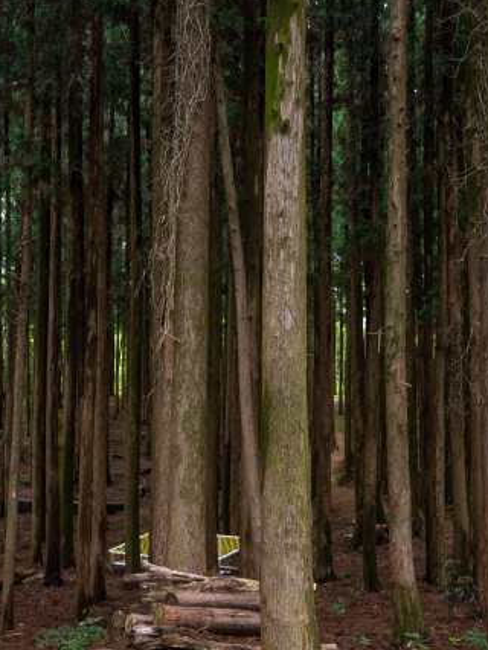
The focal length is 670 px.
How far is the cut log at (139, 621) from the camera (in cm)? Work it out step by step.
Edge pixels: (124, 623), (153, 620)
Physical span ≈ 28.6 cm
Span in the image = √((153 - 124)² + (623 - 620)²) = 29 px
Depth = focal length · physical span / span in the image = 670 · 28.6 / 29 = 660.8 cm
